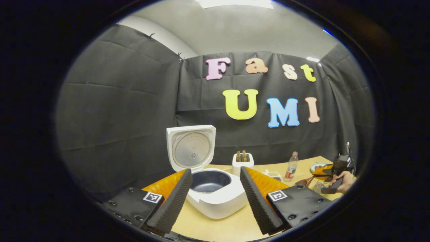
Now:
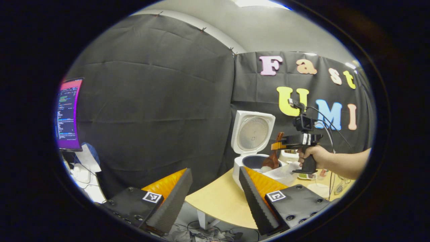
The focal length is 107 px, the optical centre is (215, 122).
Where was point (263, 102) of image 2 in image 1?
[209, 109]
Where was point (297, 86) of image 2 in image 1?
[245, 87]
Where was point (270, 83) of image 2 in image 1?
[216, 88]
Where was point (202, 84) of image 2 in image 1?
[141, 98]
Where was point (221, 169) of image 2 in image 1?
hidden
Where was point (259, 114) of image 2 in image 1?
[194, 128]
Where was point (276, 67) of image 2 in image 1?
[223, 69]
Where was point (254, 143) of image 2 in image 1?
[196, 159]
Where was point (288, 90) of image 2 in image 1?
[235, 92]
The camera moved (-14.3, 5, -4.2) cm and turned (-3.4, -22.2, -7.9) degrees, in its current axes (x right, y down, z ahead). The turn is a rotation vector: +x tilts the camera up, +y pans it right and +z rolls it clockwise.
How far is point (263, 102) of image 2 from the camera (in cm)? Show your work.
Match in image 1: (209, 109)
Lens distortion: too large to triangulate
Depth by eye ≈ 104.3 cm
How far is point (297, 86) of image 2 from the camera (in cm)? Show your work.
Match in image 1: (245, 87)
Lens distortion: too large to triangulate
Depth by eye ≈ 81.3 cm
